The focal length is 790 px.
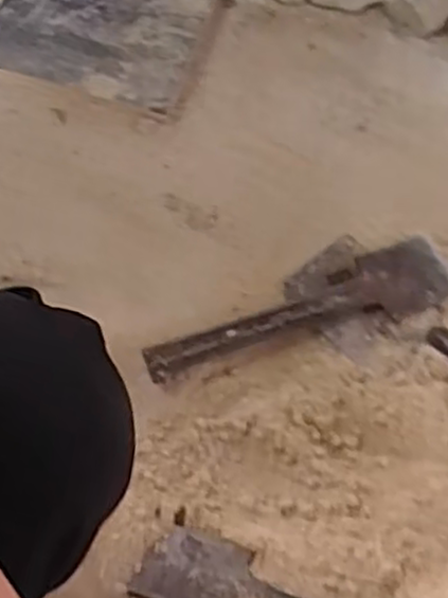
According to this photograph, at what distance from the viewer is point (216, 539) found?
694 millimetres

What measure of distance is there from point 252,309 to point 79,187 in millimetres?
223

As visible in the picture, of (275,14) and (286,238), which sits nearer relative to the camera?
(286,238)

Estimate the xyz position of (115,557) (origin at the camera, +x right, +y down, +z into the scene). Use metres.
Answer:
(-0.094, 0.219, 0.686)

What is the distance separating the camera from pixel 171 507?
27.77 inches

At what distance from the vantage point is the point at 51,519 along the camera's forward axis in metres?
0.384

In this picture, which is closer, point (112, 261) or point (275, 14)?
point (112, 261)

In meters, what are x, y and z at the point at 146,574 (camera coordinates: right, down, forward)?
(-0.067, 0.230, 0.680)

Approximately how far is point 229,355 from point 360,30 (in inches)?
17.99

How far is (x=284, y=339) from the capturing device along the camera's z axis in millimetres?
805

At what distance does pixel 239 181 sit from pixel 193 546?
0.384 meters

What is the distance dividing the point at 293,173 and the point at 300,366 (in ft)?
0.735

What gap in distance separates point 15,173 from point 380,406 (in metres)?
0.439

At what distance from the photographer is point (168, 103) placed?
889 mm

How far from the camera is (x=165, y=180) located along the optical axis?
85.5 centimetres

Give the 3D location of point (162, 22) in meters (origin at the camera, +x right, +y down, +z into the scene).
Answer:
(-0.074, -0.334, 0.932)

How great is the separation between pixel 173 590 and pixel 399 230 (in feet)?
1.445

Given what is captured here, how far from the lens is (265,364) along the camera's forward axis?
2.597 ft

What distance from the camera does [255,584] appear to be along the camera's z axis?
0.667 meters

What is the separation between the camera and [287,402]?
76.8 centimetres
